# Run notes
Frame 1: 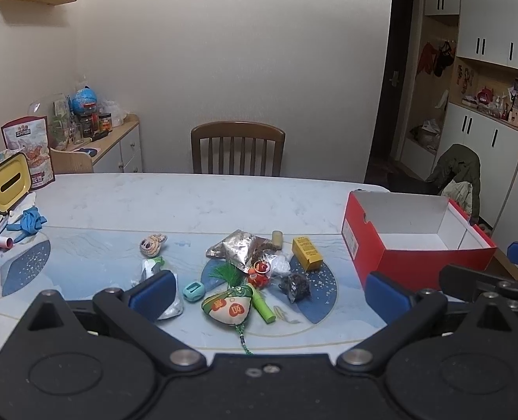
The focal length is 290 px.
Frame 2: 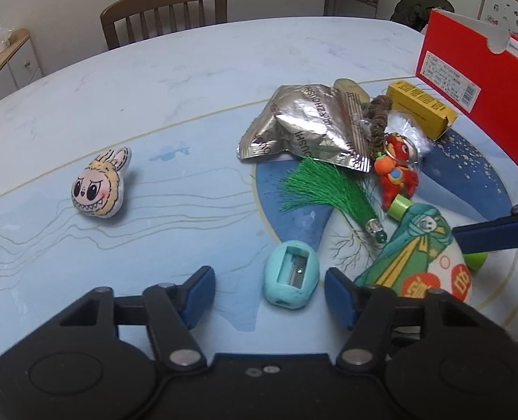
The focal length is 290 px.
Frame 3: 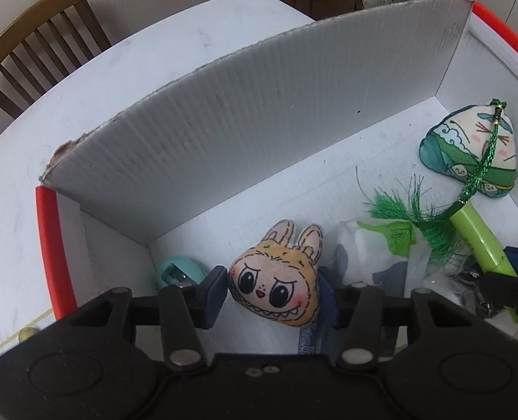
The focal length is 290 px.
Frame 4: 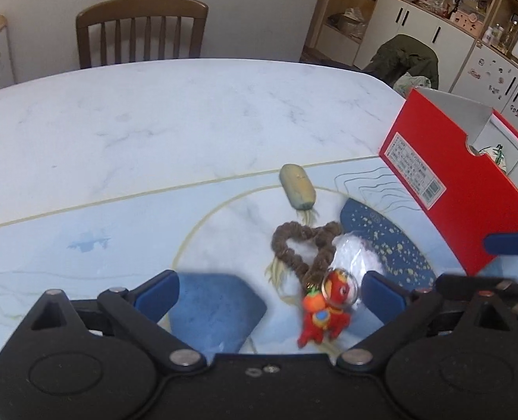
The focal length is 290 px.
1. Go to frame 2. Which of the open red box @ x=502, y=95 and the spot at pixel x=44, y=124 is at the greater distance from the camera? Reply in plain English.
It would be the spot at pixel x=44, y=124.
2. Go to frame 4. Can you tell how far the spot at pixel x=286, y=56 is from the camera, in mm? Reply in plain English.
It's roughly 1245 millimetres from the lens.
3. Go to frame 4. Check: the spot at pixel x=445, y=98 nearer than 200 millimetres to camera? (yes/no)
No.
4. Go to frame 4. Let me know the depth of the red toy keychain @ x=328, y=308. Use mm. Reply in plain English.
The depth is 186 millimetres.
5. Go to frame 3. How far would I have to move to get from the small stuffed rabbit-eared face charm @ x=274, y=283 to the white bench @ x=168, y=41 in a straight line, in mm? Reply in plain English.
roughly 299 millimetres
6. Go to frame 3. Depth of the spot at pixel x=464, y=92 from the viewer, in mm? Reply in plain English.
Around 175 millimetres.
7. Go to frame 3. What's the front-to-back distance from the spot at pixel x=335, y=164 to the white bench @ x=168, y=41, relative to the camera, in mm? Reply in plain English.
The gap is 86 millimetres.
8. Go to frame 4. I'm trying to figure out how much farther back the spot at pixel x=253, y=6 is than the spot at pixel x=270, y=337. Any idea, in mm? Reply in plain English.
Roughly 795 millimetres farther from the camera.
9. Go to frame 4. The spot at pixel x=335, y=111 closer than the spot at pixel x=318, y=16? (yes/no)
Yes.
